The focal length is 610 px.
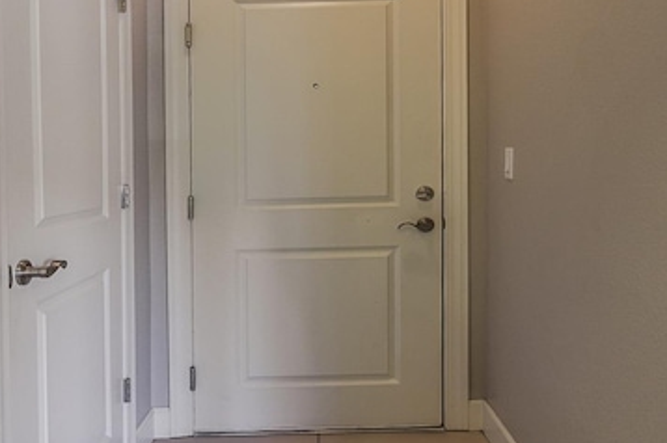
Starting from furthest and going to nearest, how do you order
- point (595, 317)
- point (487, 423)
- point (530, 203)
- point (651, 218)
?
1. point (487, 423)
2. point (530, 203)
3. point (595, 317)
4. point (651, 218)

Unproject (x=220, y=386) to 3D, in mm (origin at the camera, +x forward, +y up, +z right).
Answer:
(2613, -688, -457)

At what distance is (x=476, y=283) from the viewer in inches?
98.7

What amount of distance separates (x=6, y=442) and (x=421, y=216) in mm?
1594

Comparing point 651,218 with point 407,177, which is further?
point 407,177

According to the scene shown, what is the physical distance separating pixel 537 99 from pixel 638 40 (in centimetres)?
63

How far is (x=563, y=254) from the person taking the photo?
1.62 metres

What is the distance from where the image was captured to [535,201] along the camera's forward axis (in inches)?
73.2

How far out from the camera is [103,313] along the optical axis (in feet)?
6.89

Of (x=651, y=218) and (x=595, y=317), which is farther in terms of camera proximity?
(x=595, y=317)

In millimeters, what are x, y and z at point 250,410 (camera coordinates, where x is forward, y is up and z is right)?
(2600, -791, -335)

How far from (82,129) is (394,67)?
1.18 metres

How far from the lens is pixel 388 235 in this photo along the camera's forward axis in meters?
2.53

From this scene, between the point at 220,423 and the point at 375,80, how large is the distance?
1555 millimetres

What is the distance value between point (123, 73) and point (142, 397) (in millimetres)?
1237

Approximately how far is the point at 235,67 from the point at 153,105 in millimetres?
363

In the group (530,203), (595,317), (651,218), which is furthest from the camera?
(530,203)

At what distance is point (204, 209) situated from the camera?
2.60m

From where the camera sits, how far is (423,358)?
253cm

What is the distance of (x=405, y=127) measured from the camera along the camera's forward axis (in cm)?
250

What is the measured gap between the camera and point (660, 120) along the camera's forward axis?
3.66 feet

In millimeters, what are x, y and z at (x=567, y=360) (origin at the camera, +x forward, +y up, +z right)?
(1589, -380, 640)
